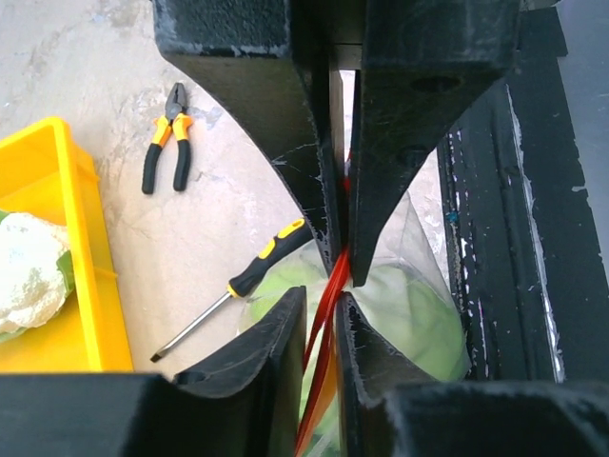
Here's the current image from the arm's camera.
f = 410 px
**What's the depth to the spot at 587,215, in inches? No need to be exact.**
It's about 13in away.

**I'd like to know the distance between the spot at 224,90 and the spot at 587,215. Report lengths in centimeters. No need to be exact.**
Around 36cm.

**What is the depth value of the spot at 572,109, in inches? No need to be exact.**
Close to 14in.

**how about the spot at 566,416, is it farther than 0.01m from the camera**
Yes.

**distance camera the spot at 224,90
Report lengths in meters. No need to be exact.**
The spot at 224,90 sits about 0.07m away.

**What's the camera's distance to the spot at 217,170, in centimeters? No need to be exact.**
46cm, roughly.

